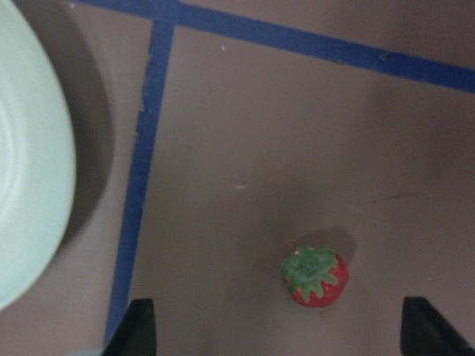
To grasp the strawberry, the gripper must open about 3.2 centimeters.
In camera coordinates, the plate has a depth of 17.8 centimeters.
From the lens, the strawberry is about 20.5 centimeters away.
